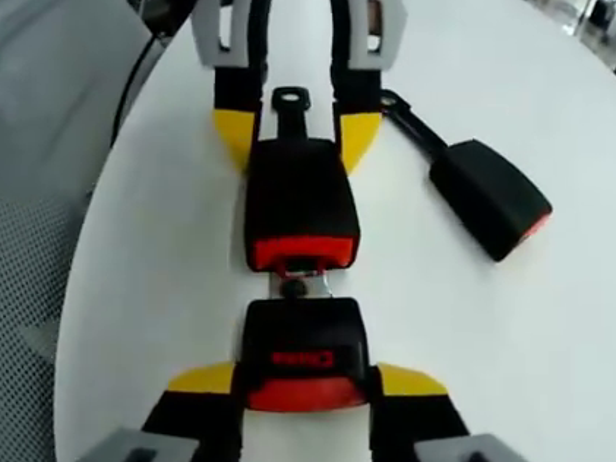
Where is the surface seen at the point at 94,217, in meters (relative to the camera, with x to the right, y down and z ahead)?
(-0.130, -0.009, 0.156)

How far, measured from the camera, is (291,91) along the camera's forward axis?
0.699ft

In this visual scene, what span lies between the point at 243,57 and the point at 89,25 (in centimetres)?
21.3

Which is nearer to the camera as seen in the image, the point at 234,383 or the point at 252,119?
the point at 234,383

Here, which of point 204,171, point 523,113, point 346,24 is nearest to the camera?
point 346,24

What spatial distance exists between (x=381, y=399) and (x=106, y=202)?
18.1cm

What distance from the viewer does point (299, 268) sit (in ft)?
0.450

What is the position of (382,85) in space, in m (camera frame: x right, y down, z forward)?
(0.064, -0.122, 0.236)

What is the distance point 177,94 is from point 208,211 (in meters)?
0.127

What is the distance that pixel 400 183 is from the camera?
0.180 metres

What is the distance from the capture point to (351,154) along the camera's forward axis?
0.159 metres

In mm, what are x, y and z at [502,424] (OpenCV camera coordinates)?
(99, 96, 109)

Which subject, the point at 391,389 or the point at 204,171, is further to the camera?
the point at 204,171

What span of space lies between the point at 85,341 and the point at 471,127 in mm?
299

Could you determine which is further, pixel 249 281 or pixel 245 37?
pixel 249 281

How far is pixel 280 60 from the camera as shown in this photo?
24.9 centimetres

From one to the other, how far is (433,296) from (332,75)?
0.118 m

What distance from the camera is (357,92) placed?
0.442 ft

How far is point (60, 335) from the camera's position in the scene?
11.9cm

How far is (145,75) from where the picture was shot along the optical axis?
9.83 inches

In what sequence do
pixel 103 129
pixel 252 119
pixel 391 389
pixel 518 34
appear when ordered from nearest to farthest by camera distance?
pixel 391 389, pixel 252 119, pixel 103 129, pixel 518 34

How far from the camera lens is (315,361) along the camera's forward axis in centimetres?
10.8

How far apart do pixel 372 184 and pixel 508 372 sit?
13.2 centimetres
